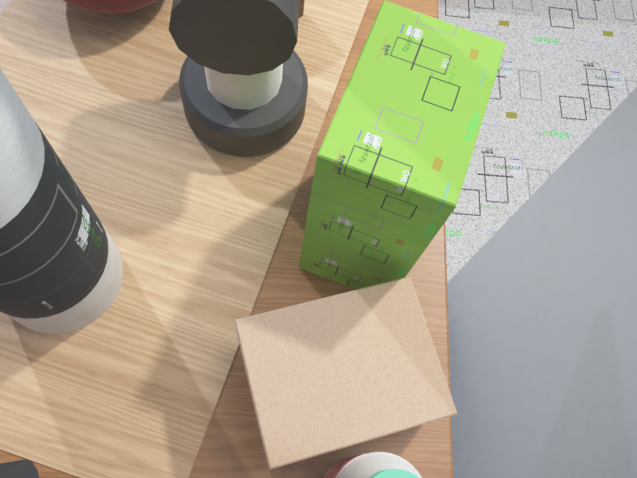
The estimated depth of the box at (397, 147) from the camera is 263 mm.
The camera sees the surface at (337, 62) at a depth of 464 mm.
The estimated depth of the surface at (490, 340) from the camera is 1023 mm.
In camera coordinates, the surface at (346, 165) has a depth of 258 mm.
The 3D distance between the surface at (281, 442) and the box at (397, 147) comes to 152 mm.
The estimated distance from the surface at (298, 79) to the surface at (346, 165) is 176 mm.
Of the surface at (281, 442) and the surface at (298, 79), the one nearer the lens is the surface at (281, 442).
